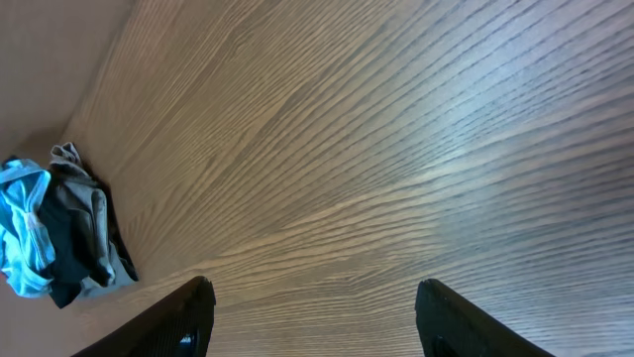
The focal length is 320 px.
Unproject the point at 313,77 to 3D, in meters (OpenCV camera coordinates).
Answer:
(0.000, -0.095, 0.308)

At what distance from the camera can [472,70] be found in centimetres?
23.1

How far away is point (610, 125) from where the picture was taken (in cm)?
19.4

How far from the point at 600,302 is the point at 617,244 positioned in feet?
0.142

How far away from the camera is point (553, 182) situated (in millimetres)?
216

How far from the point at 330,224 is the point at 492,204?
0.496ft

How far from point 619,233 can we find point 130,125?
60.2 centimetres

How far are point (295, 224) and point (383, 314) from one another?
0.129 m

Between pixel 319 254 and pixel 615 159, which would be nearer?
pixel 615 159

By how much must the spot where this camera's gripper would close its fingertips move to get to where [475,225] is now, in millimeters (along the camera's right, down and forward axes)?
(126, 3, 156)

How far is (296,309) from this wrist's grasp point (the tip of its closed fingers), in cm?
31.7

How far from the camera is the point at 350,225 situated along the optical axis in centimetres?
31.7

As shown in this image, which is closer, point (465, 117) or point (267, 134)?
point (465, 117)

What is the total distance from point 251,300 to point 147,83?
0.348m

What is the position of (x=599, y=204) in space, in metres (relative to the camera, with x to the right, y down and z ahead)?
(0.184, 0.018, 0.204)

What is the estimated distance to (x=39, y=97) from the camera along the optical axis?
0.557m

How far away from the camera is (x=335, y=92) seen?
0.978 ft

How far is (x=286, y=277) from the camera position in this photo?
1.257 ft

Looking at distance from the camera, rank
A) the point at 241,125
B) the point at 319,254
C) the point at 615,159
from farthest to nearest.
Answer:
the point at 241,125, the point at 319,254, the point at 615,159

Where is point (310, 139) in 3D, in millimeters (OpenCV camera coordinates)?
(-3, -38, 324)

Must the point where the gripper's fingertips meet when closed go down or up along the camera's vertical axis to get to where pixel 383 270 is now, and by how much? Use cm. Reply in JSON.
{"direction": "down", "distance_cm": 5.4}

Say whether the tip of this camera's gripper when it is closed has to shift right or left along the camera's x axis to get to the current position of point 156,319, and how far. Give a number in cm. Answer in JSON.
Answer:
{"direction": "left", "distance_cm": 3.2}

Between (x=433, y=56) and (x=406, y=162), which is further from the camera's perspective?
(x=406, y=162)

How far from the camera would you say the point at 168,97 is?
0.447m

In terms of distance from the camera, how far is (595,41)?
19.1 cm

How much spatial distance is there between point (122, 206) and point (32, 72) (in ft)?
0.833

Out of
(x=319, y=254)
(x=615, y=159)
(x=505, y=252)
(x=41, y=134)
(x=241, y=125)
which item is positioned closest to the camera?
(x=615, y=159)
